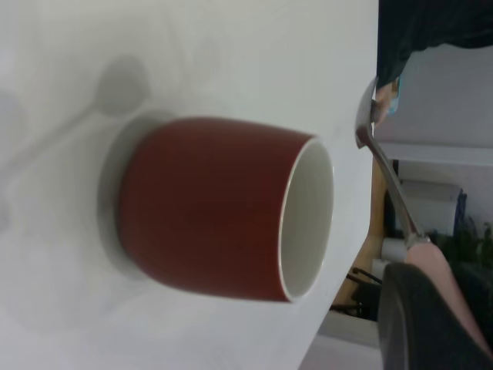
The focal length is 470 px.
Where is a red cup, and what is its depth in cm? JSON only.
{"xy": [225, 207], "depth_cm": 20.0}
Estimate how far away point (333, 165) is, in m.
0.579
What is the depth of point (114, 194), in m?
0.231
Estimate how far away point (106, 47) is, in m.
0.219
